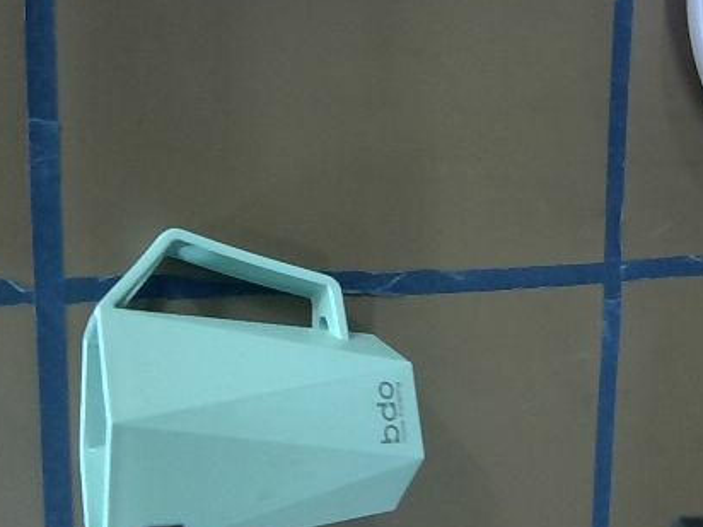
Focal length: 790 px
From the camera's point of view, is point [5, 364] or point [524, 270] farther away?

point [524, 270]

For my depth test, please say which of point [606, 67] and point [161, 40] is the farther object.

point [606, 67]

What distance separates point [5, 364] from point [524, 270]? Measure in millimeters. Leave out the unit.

213

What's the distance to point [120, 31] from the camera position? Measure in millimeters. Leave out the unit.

280

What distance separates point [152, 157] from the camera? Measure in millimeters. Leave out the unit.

290

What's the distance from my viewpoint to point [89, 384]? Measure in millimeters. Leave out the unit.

289

